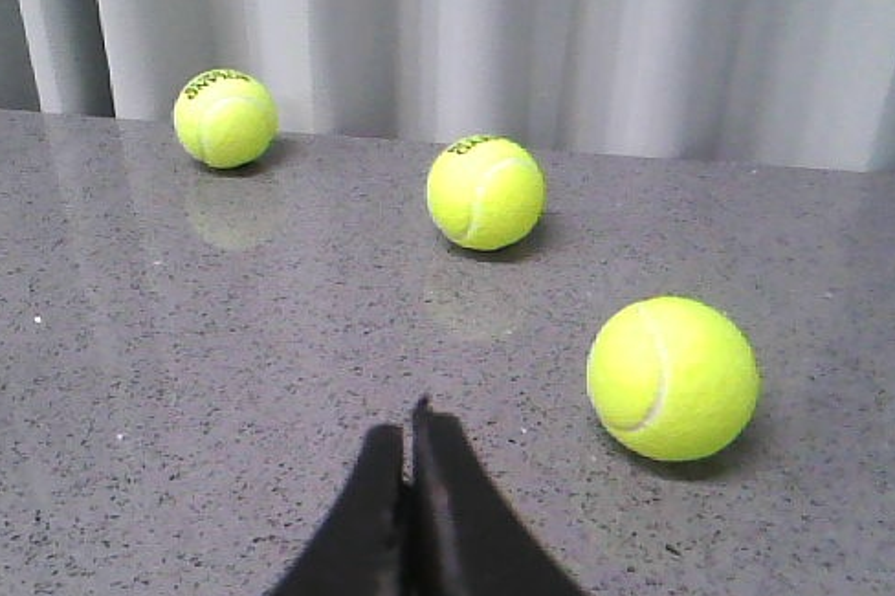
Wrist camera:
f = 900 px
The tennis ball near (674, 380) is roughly 6.8 cm across.
